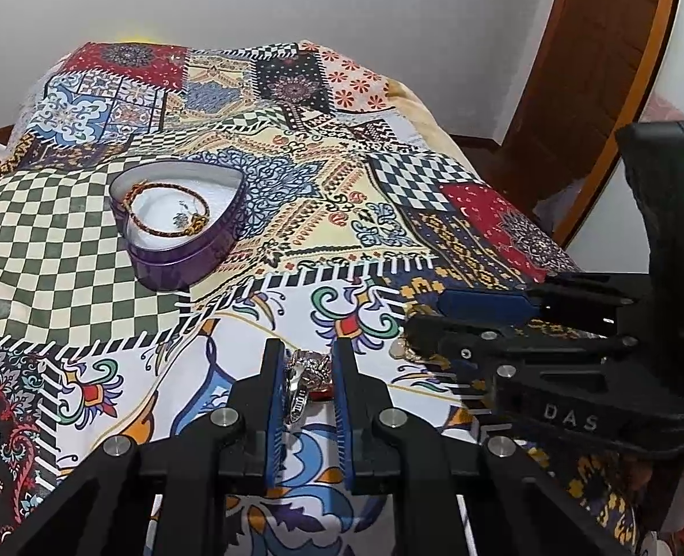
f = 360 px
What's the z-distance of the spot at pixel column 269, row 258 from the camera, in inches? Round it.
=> 8in
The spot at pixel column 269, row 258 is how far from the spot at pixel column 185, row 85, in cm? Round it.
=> 52cm
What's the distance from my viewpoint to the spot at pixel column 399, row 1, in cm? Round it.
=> 121cm
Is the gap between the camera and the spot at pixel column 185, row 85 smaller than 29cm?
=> no
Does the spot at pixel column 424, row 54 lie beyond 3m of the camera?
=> no
